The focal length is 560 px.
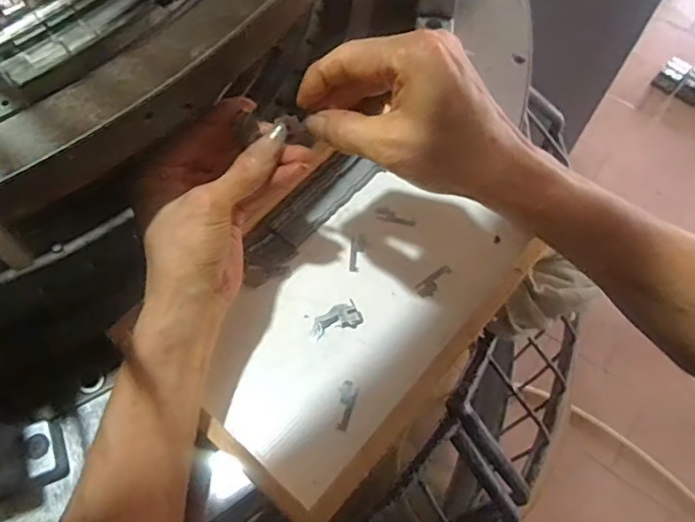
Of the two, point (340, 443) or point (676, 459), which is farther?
point (676, 459)

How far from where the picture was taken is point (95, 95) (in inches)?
11.24

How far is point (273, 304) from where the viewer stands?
43.4 cm

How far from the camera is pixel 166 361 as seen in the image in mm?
327

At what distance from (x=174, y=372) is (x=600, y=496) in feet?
5.068

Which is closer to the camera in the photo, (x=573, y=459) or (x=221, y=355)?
(x=221, y=355)

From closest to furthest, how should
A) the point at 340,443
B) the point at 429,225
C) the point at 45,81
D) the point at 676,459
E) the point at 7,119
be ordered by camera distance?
the point at 7,119 < the point at 45,81 < the point at 340,443 < the point at 429,225 < the point at 676,459

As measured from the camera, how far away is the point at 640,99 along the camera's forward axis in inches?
85.14

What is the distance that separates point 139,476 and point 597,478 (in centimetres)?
154.5

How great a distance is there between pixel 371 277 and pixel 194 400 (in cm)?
16.8

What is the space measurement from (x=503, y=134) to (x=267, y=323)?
0.221 meters

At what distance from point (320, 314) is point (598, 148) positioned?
1936 millimetres

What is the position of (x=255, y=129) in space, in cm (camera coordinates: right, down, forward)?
(-5.8, -8.3, 35.5)

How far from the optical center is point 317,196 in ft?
1.542

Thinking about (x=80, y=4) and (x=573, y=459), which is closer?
(x=80, y=4)

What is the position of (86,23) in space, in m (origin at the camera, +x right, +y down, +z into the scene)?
(-0.157, -0.142, 0.332)

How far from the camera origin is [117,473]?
311 mm

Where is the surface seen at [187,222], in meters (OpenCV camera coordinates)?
(-0.095, -0.023, 0.331)

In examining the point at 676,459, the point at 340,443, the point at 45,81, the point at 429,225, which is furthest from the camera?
the point at 676,459

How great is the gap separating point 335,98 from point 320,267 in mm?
151

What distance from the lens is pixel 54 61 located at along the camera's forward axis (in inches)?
12.74

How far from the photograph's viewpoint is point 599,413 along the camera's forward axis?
1645mm

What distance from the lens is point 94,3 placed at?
33.7cm
